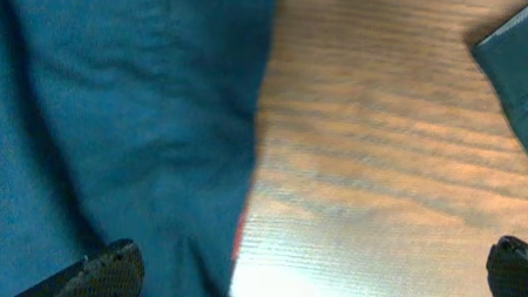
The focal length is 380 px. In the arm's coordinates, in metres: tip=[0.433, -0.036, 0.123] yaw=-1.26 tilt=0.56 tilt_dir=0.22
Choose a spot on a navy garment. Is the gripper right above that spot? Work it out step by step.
Navy garment: pixel (107, 5)
Spot straight below the gripper: (303, 202)
Offset right in the image ≈ -0.093 m
Offset up in the image ≈ 0.095 m
Image right, in the arm's axes = (cos(yaw), sin(yaw)) = (cos(-1.26), sin(-1.26)) = (0.306, -0.952)
Image up, in the arm's axes = (-sin(yaw), cos(yaw)) = (0.952, 0.306)
Move = offset right * image right + offset up * image up = -0.093 * (0.306, -0.952) + 0.095 * (0.952, 0.306) = (0.062, 0.118) m
New position = tip + move = (0.433, -0.036) + (0.062, 0.118) = (0.495, 0.082) m
Distance to move = sqrt(0.062^2 + 0.118^2) = 0.133 m
Lined up (within 0.02 m)? 0.133 >= 0.02, so no
